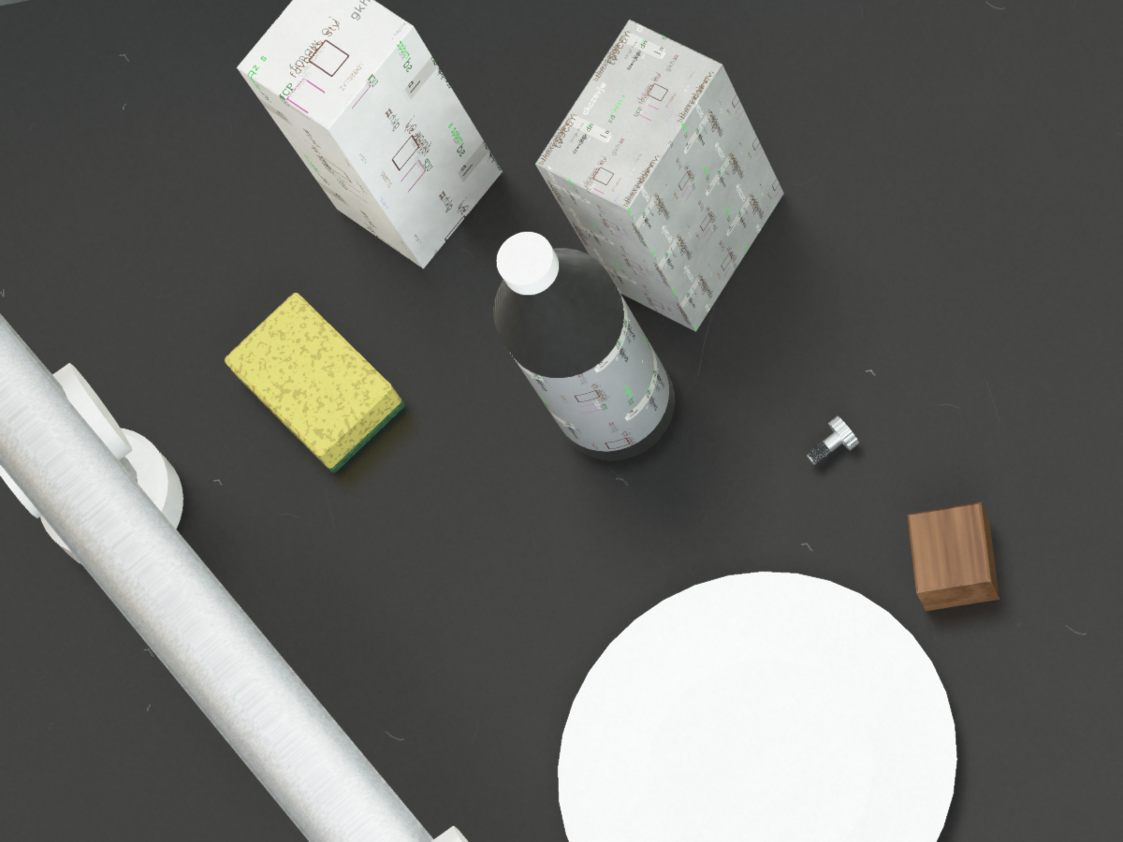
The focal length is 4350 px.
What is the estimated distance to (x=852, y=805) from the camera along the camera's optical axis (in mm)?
2316

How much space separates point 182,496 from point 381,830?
49.0 centimetres

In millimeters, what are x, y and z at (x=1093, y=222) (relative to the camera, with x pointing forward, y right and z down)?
(2410, 295, -110)

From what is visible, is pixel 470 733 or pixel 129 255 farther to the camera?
pixel 129 255

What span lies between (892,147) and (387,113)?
29.4 cm

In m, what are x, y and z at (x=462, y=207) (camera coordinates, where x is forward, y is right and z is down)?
(2.497, -0.057, -0.123)

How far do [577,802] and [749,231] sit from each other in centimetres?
34.1

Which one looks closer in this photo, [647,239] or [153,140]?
[647,239]

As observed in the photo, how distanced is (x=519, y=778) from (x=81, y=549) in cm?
37.0

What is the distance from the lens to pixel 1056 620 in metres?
2.33

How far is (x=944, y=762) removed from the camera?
7.550 ft

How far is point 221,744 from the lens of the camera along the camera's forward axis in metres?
2.42

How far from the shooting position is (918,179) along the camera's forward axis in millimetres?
2445

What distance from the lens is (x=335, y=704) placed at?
2.42 meters

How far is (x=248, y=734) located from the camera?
2.06 meters

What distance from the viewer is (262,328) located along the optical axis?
2.48 meters

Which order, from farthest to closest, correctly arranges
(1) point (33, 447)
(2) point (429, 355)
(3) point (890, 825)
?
(2) point (429, 355) → (3) point (890, 825) → (1) point (33, 447)

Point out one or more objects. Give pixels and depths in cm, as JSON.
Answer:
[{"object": "box", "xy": [662, 174], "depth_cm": 230.9}, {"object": "bolt", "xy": [834, 441], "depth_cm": 238.5}]
